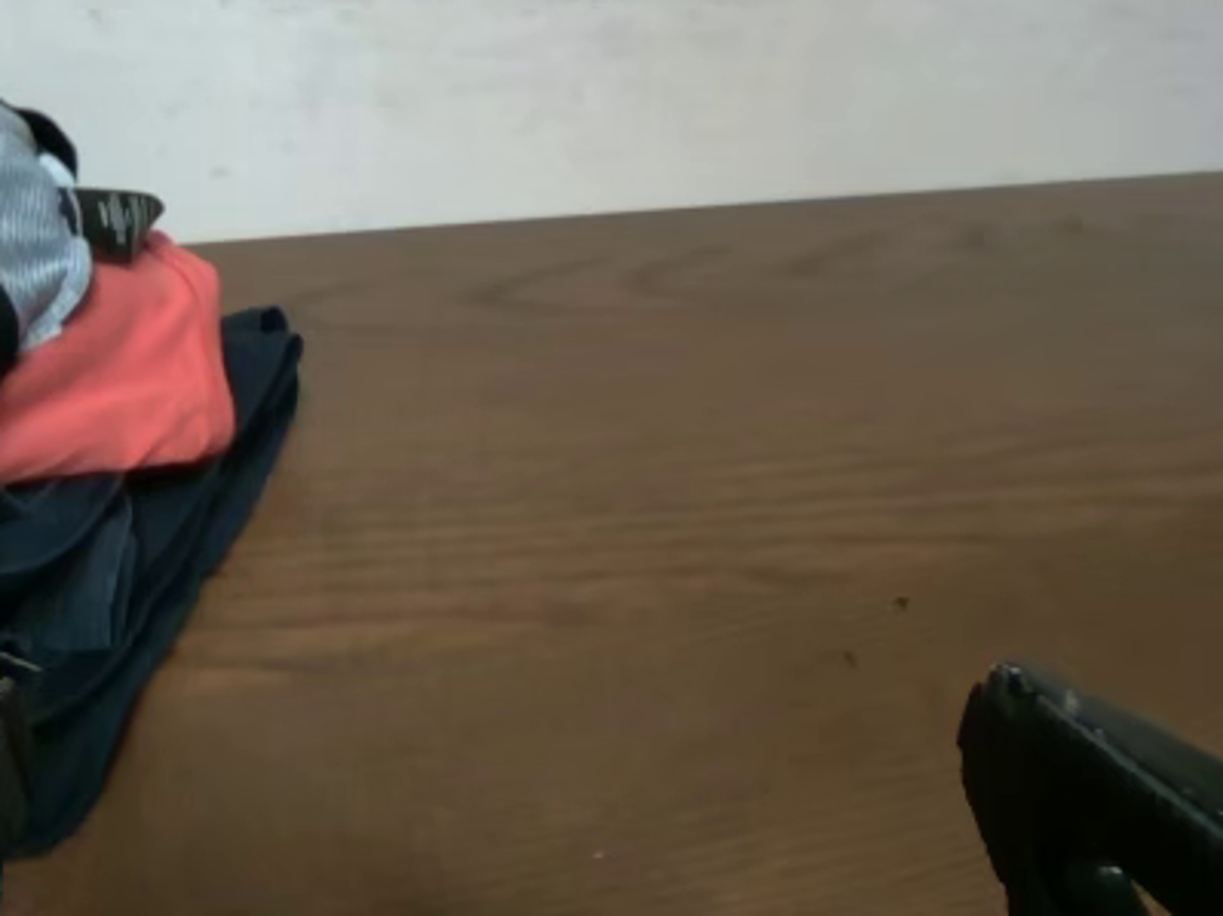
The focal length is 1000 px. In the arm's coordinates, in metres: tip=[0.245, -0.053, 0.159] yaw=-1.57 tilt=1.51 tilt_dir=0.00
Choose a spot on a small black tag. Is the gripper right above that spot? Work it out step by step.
Small black tag: pixel (121, 212)
Going straight down, the gripper lands: below the image
Gap right in the image ≈ -0.134 m
Gap up in the image ≈ 0.268 m
Image right, in the arm's axes = (cos(yaw), sin(yaw)) = (cos(-1.57), sin(-1.57)) = (0.001, -1.000)
Image up, in the arm's axes = (-sin(yaw), cos(yaw)) = (1.000, 0.001)
Move = gap right * image right + gap up * image up = -0.134 * (0.001, -1.000) + 0.268 * (1.000, 0.001) = (0.268, 0.134) m
Goal = tip + move = (0.245, -0.053) + (0.268, 0.134) = (0.513, 0.081) m
Length of the move = sqrt(0.268^2 + 0.134^2) = 0.300 m
Lined up (within 0.02 m)? 0.300 >= 0.02, so no
